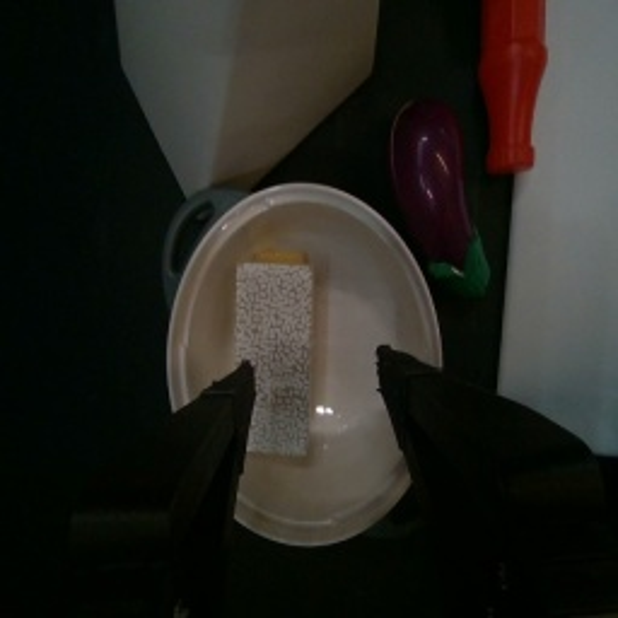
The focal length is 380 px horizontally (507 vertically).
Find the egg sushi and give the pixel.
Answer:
(281, 327)

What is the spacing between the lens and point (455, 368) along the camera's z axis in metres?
0.205

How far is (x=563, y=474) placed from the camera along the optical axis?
7.2 centimetres

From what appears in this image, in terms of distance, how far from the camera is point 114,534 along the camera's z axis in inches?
2.70

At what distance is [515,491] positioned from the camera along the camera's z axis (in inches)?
2.81

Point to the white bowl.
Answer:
(368, 290)

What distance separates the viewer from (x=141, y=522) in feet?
0.226

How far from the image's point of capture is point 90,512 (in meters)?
0.070

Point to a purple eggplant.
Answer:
(435, 165)
